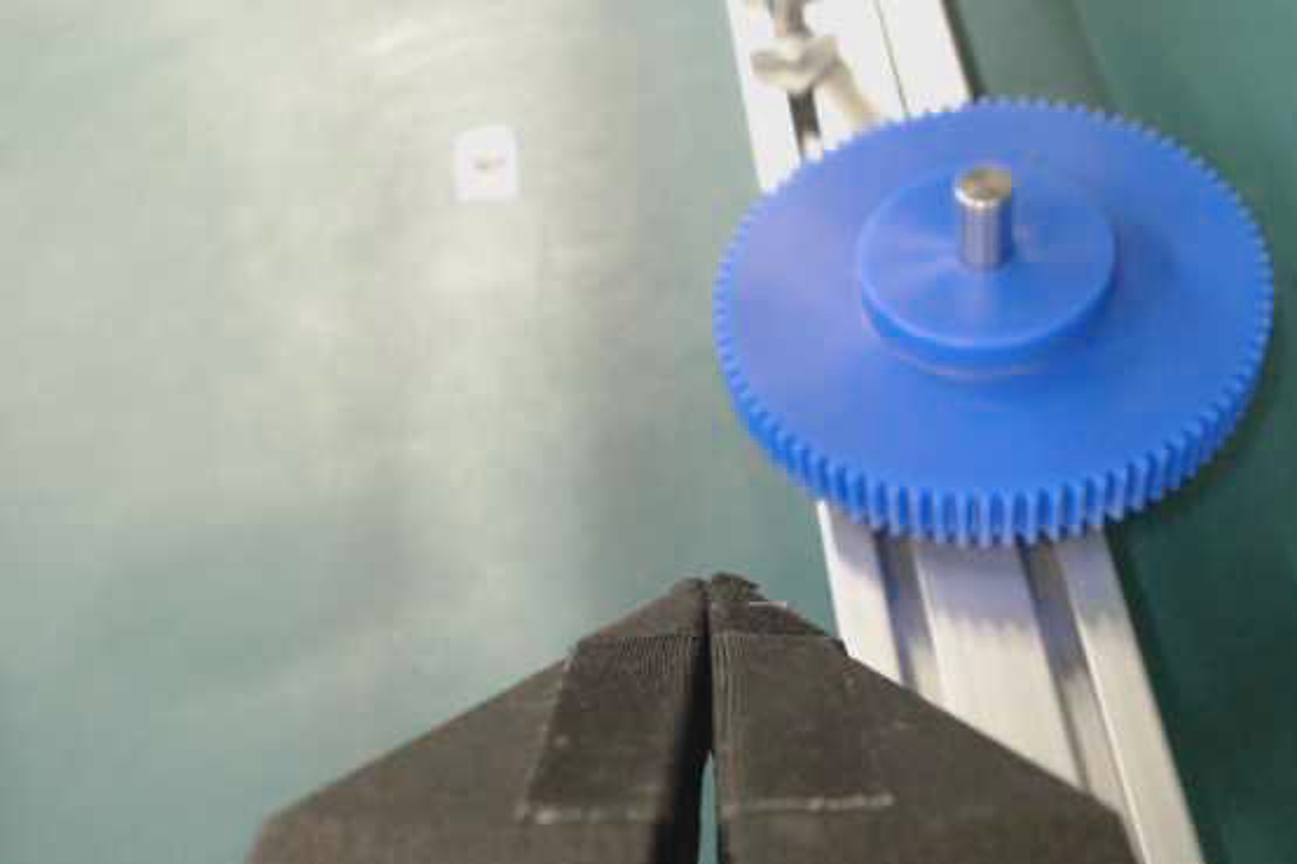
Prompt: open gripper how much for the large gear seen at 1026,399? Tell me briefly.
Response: About 11.6 cm, judging by the image.

